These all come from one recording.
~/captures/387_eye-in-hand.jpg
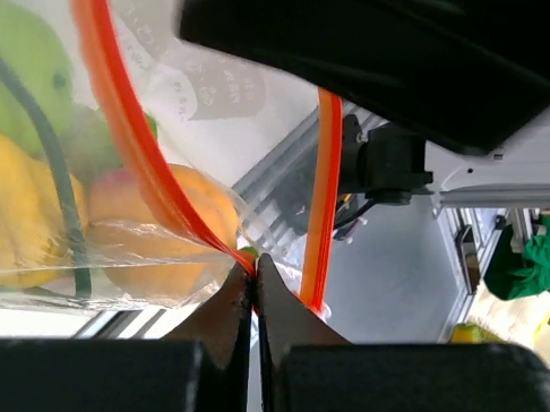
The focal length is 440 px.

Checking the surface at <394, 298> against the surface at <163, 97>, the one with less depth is the surface at <163, 97>.
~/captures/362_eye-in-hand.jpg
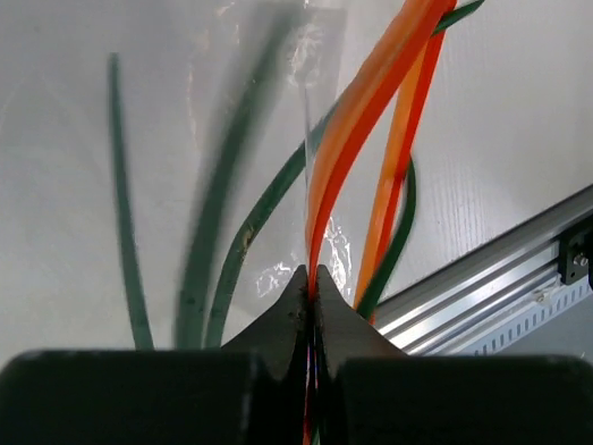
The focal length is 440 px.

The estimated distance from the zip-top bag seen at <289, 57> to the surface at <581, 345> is 0.527 m.
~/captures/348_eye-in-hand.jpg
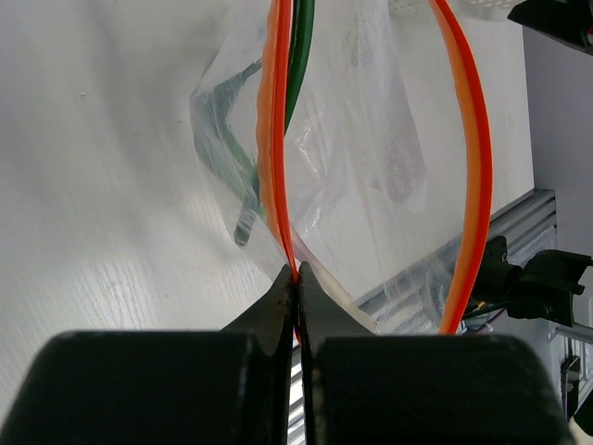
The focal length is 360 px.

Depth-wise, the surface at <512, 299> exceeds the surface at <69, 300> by 0.210 m.
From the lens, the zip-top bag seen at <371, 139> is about 0.409 m away.
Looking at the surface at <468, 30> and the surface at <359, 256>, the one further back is the surface at <468, 30>.
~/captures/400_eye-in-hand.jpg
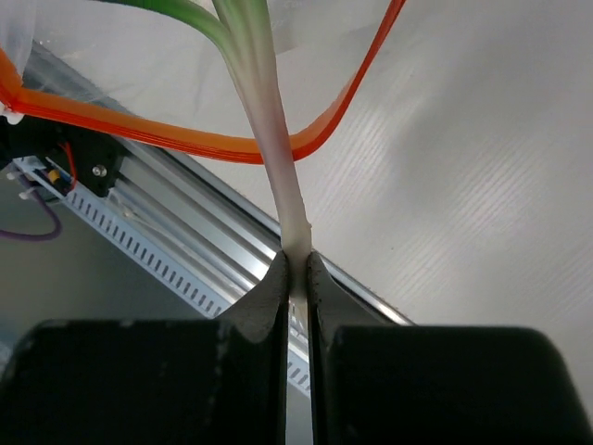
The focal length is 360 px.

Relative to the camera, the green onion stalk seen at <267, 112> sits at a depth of 0.132 m.
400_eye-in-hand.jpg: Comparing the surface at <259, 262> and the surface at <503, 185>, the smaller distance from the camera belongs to the surface at <503, 185>.
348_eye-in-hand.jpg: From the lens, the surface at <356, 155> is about 0.399 m away.
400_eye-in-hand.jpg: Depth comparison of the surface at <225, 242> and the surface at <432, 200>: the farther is the surface at <225, 242>.
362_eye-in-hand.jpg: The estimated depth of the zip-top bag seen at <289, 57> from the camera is 0.245 m.
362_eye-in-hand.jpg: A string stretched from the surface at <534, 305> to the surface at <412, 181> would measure 0.247 m.
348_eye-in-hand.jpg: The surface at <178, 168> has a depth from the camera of 0.291 m.
